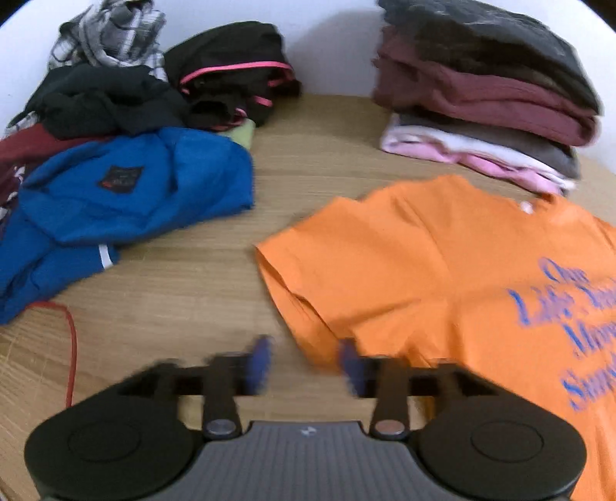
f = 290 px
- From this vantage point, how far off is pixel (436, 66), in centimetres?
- 24.3 centimetres.
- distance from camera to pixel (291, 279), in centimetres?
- 20.3 centimetres.
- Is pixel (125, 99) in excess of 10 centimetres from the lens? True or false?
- True.
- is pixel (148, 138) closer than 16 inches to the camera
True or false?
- True.
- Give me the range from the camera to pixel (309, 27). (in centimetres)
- 39.7 centimetres.
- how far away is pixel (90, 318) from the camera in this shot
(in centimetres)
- 18.4 centimetres.
